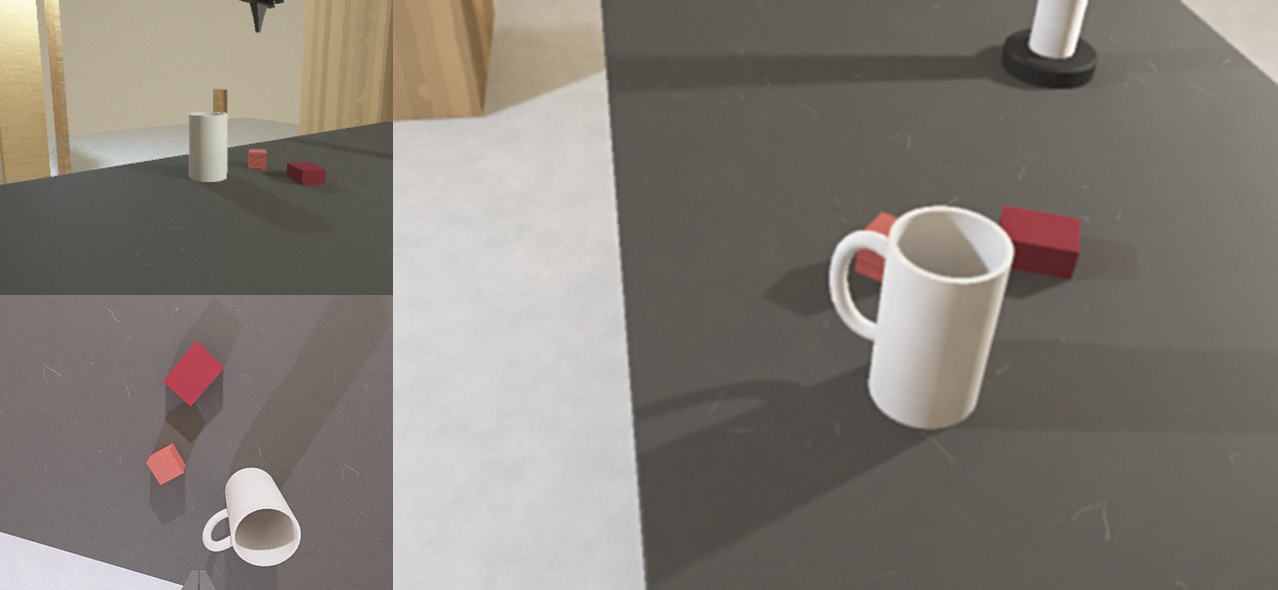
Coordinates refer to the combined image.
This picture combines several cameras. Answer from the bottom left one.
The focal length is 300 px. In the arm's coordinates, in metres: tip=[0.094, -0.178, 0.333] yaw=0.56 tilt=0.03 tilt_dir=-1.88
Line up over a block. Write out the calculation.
Block: pixel (193, 373)
Spot straight below the gripper: (204, 447)
Offset right in the picture ~ -0.013 m
Offset up in the picture ~ 0.088 m
Picture right, in the arm's axes = (cos(yaw), sin(yaw)) = (cos(0.56), sin(0.56)) = (0.847, 0.531)
Picture up, in the arm's axes = (-sin(yaw), cos(yaw)) = (-0.531, 0.847)
Move = offset right * picture right + offset up * picture up = -0.013 * (0.847, 0.531) + 0.088 * (-0.531, 0.847) = (-0.058, 0.068) m
New position = tip + move = (0.094, -0.178) + (-0.058, 0.068) = (0.036, -0.110) m
Length of the move = sqrt((-0.058)**2 + 0.068**2) = 0.089 m
Lined up already (within 0.02 m)? 0.089 >= 0.02, so no
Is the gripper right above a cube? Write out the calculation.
Cube: pixel (166, 464)
Spot straight below the gripper: (204, 447)
Offset right in the picture ~ -0.043 m
Offset up in the picture ~ -0.013 m
Picture right, in the arm's axes = (cos(yaw), sin(yaw)) = (cos(0.56), sin(0.56)) = (0.847, 0.531)
Picture up, in the arm's axes = (-sin(yaw), cos(yaw)) = (-0.531, 0.847)
Move = offset right * picture right + offset up * picture up = -0.043 * (0.847, 0.531) + (-0.013) * (-0.531, 0.847) = (-0.030, -0.034) m
New position = tip + move = (0.094, -0.178) + (-0.030, -0.034) = (0.064, -0.212) m
Length of the move = sqrt((-0.030)**2 + (-0.034)**2) = 0.045 m
Lined up (within 0.02 m)? 0.045 >= 0.02, so no
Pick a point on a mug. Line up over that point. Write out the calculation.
Mug: pixel (259, 527)
Spot straight below the gripper: (204, 447)
Offset right in the picture ~ 0.068 m
Offset up in the picture ~ -0.087 m
Picture right, in the arm's axes = (cos(yaw), sin(yaw)) = (cos(0.56), sin(0.56)) = (0.847, 0.531)
Picture up, in the arm's axes = (-sin(yaw), cos(yaw)) = (-0.531, 0.847)
Move = offset right * picture right + offset up * picture up = 0.068 * (0.847, 0.531) + (-0.087) * (-0.531, 0.847) = (0.104, -0.038) m
New position = tip + move = (0.094, -0.178) + (0.104, -0.038) = (0.198, -0.216) m
Length of the move = sqrt(0.104**2 + (-0.038)**2) = 0.111 m
Lined up already (within 0.02 m)? 0.111 >= 0.02, so no
